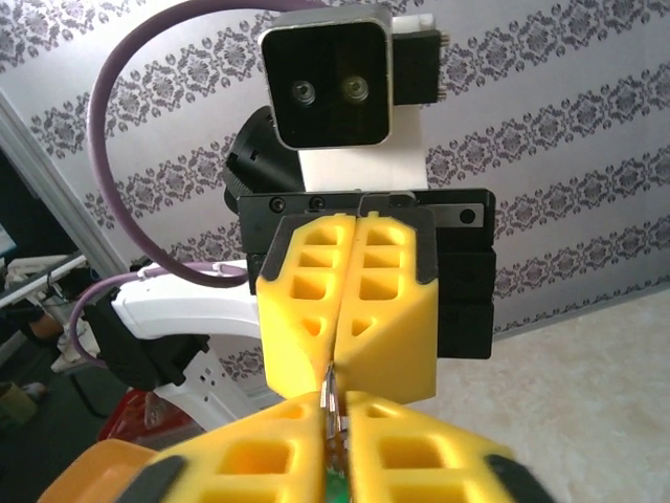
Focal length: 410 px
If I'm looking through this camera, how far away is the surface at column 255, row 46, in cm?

I'd say 59cm.

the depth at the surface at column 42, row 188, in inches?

The surface at column 42, row 188 sits about 26in away.

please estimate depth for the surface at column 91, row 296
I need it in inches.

The camera is 16in from the surface at column 91, row 296.

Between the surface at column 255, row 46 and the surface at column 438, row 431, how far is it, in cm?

Approximately 63cm.

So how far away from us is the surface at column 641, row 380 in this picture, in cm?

Its depth is about 60cm.

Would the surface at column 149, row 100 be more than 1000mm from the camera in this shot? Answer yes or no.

No.

